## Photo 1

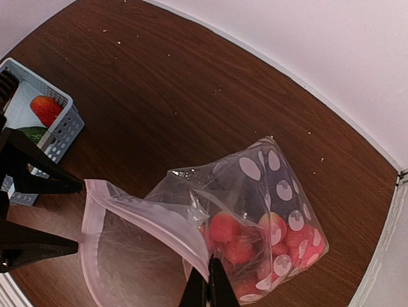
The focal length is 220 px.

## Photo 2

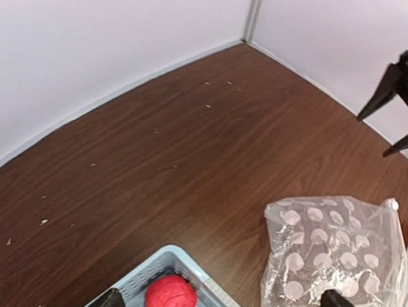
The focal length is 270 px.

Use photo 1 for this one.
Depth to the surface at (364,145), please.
roughly 40.4 centimetres
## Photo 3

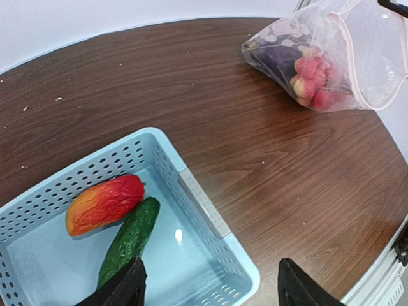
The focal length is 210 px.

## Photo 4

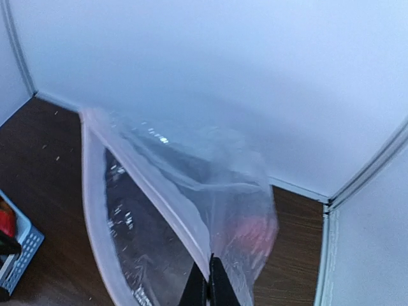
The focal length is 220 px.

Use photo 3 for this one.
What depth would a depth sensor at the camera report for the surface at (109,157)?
roughly 22.3 centimetres
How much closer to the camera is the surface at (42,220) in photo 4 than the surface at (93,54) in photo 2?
10.3 centimetres
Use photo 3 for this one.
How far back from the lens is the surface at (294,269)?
roughly 7.7 centimetres
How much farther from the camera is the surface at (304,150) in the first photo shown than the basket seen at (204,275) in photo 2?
9.6 centimetres
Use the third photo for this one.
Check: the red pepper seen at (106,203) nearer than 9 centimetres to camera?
no
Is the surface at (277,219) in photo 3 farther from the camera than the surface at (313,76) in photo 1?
no
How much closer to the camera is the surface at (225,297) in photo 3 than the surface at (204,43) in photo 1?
26.7 centimetres
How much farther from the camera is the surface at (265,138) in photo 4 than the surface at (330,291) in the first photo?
20.0 centimetres
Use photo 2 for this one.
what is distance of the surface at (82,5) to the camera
roughly 41.1 centimetres
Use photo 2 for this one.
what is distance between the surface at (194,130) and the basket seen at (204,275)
roughly 31.8 centimetres
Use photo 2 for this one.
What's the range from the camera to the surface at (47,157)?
roughly 46.0 centimetres
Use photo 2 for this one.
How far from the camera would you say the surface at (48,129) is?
roughly 50.4 centimetres
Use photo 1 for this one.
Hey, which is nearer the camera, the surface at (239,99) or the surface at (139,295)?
the surface at (139,295)
